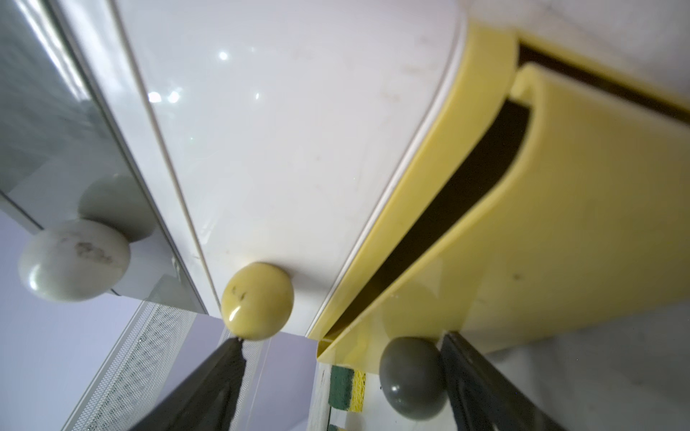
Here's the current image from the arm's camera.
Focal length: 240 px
If I want the fingers aimed exactly at the white knob seen at column 75, row 258, how do I shift them without going forward?
A: 0.095 metres to the left, then 0.035 metres down B: 0.095 metres to the left, then 0.035 metres up C: 0.095 metres to the right, then 0.035 metres down D: 0.095 metres to the right, then 0.035 metres up

B

The white knob seen at column 75, row 258 is how far from the camera?
A: 0.086 metres B: 0.040 metres C: 0.019 metres

A

